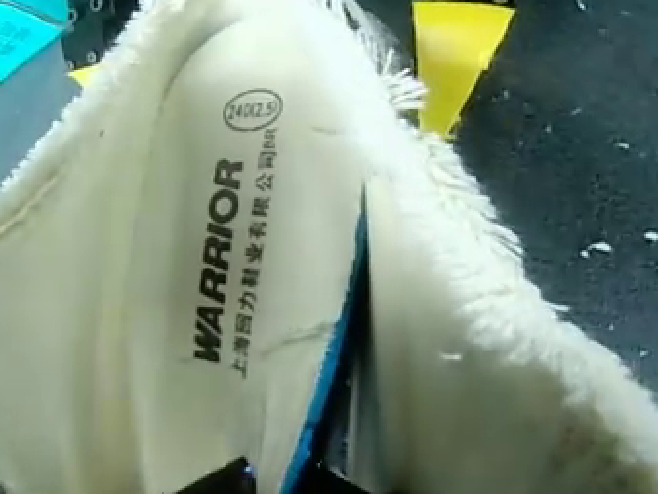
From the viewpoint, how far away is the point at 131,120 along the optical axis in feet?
0.309

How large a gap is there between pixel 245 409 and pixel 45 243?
0.062 metres

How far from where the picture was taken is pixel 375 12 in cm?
11.2

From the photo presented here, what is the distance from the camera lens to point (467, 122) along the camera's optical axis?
9.9 cm

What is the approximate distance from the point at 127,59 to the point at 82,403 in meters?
0.086

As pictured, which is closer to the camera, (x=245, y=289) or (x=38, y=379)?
(x=38, y=379)

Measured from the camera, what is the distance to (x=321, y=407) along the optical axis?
0.086 meters

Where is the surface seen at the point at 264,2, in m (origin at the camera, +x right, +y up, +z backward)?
(-0.014, 0.067, -0.097)

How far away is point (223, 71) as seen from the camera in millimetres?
103

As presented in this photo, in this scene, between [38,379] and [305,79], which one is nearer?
[38,379]

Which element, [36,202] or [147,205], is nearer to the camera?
[36,202]

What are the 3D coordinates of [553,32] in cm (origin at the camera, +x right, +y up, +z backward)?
(6.4, 6.2, -9.2)

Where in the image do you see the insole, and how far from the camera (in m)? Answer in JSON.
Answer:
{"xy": [202, 289], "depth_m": 0.100}

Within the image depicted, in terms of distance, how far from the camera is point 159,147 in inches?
4.05

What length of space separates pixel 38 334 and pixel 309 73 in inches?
3.47

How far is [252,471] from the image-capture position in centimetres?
9.0

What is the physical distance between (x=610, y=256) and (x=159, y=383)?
11.8 centimetres

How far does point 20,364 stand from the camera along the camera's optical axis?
0.067m
